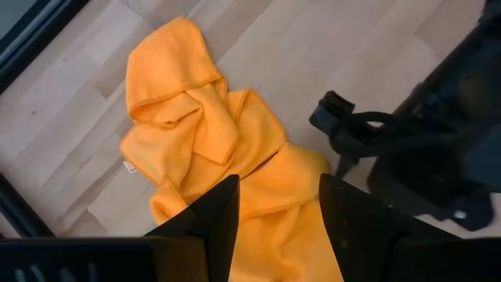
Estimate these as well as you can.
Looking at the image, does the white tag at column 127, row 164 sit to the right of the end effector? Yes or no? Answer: No.
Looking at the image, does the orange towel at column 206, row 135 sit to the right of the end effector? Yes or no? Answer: No.
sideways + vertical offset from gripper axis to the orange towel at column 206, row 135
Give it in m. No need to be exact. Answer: 0.07 m left, 0.05 m down.
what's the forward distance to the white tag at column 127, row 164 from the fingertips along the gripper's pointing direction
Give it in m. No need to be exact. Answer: 0.23 m.
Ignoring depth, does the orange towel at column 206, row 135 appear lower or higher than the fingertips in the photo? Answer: Higher.
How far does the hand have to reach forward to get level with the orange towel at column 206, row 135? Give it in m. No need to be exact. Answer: 0.23 m.
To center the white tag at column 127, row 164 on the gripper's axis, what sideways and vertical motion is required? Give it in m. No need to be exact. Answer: 0.19 m left, 0.10 m down.
